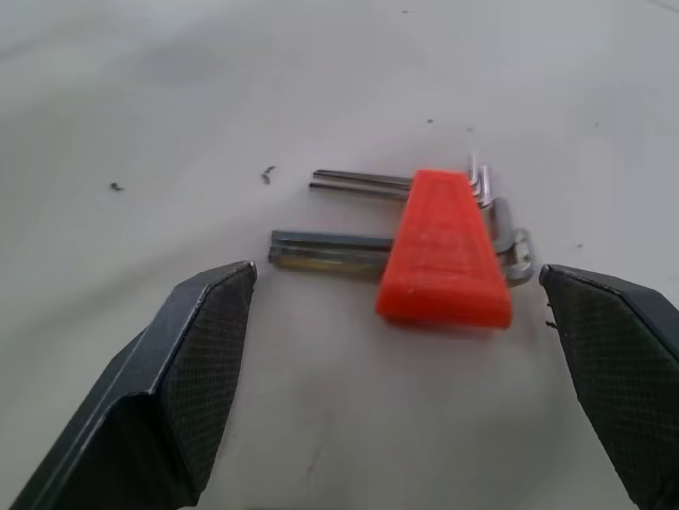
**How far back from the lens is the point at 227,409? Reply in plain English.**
Somewhere near 8.2cm.

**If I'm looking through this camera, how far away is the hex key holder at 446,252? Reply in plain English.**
That's 9.7cm.

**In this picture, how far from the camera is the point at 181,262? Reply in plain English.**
It's 10.7cm away.

